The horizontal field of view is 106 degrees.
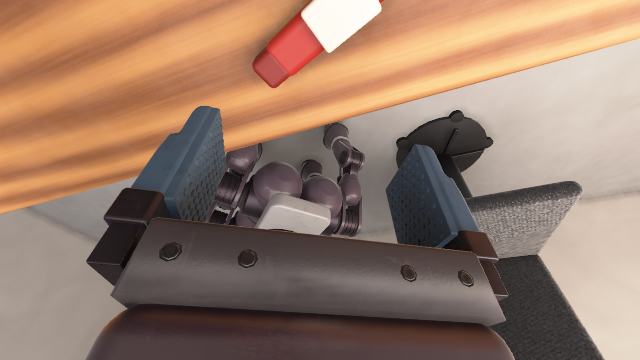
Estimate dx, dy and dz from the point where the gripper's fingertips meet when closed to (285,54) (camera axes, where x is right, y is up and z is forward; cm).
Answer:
(-2.7, 9.3, 7.6)

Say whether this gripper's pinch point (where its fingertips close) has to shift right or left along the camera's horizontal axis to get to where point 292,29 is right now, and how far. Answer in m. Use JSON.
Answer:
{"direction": "left", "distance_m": 0.020}

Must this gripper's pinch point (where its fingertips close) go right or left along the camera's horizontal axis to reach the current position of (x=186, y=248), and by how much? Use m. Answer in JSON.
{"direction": "left", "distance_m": 0.030}

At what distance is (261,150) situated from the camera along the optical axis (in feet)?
3.942

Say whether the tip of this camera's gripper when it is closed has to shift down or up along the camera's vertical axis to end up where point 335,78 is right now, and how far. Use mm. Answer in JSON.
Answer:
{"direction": "up", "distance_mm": 88}

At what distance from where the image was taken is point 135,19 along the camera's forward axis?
20.7cm

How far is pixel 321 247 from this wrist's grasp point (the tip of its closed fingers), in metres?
0.072

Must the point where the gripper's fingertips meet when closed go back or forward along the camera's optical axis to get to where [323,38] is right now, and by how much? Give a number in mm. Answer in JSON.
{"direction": "forward", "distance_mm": 59}

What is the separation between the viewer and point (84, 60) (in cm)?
23.3

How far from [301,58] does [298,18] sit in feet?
0.095

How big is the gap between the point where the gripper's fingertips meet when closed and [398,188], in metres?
0.049

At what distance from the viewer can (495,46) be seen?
0.221 meters

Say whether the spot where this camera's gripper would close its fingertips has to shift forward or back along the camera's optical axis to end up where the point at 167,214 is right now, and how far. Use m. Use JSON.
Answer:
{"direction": "back", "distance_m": 0.052}

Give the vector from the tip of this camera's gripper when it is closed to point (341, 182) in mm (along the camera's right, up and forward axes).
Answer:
(81, -22, 763)

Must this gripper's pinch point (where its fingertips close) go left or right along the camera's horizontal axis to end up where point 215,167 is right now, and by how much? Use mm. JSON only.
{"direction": "left", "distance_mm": 47}

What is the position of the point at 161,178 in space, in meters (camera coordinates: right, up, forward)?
(-0.050, 0.000, 0.078)

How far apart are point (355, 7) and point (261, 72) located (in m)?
0.093

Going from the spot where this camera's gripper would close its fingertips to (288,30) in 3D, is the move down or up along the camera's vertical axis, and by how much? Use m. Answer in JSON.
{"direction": "up", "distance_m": 0.106}

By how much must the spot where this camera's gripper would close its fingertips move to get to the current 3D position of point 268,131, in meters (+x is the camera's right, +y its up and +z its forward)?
(-0.060, 0.045, 0.162)

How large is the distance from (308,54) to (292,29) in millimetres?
22
